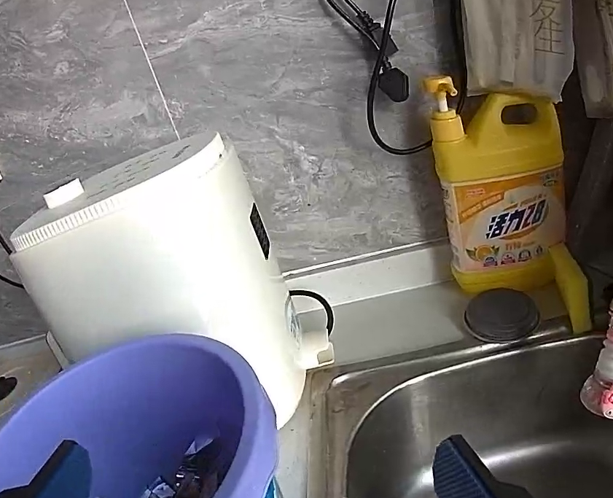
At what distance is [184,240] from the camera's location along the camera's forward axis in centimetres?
29.9

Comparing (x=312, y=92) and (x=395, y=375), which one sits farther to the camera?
(x=312, y=92)

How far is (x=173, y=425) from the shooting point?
11.35 inches

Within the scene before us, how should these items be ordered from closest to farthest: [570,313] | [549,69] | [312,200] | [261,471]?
[261,471] → [549,69] → [570,313] → [312,200]

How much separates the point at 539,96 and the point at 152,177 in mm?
362

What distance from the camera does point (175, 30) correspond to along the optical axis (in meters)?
0.438

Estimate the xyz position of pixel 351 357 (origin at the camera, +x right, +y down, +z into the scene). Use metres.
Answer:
(0.048, 0.113, 0.460)

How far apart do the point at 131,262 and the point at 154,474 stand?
16.2 centimetres

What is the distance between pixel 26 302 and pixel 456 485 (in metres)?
0.680

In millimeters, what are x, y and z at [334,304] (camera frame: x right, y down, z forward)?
(36, 69, 559)

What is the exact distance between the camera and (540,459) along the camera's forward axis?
1.409 ft

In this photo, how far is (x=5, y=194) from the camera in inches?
20.20

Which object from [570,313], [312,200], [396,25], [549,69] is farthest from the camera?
[312,200]

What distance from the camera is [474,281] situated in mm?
472

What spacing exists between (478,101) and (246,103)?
24.7cm

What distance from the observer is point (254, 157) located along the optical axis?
1.644ft

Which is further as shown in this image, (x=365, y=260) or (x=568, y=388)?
(x=365, y=260)

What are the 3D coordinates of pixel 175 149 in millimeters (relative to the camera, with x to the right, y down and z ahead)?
(-117, -92, 389)

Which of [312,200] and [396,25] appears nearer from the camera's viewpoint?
[396,25]

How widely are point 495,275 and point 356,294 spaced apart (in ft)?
0.573

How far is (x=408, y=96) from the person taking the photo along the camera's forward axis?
0.463 metres

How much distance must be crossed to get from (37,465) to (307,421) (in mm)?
240

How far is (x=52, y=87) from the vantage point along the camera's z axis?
0.457 meters
